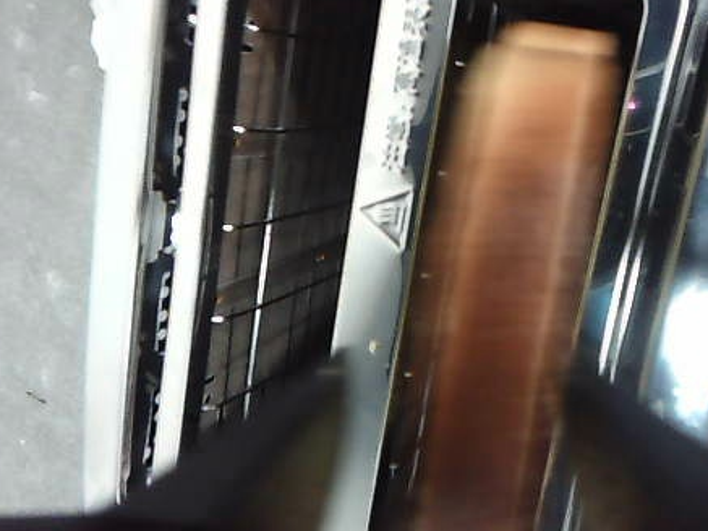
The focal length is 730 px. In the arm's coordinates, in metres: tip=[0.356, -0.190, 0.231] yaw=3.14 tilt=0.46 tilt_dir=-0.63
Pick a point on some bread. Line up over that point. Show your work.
Bread: pixel (507, 300)
Spot straight below the gripper: (493, 368)
Error right in the image ≈ 0.003 m
Error up in the image ≈ 0.013 m
Image right, in the arm's axes = (cos(yaw), sin(yaw)) = (cos(3.14), sin(3.14)) = (-1.000, 0.002)
Image up, in the arm's axes = (-sin(yaw), cos(yaw)) = (-0.002, -1.000)
Move = error right × image right + error up × image up = 0.003 × (-1.000, 0.002) + 0.013 × (-0.002, -1.000) = (-0.003, -0.013) m
Goal = tip + move = (0.356, -0.190) + (-0.003, -0.013) = (0.353, -0.203) m
Distance to move = √((-0.003)² + (-0.013)²) = 0.013 m
Already lined up (within 0.02 m)? 0.013 < 0.02, so yes
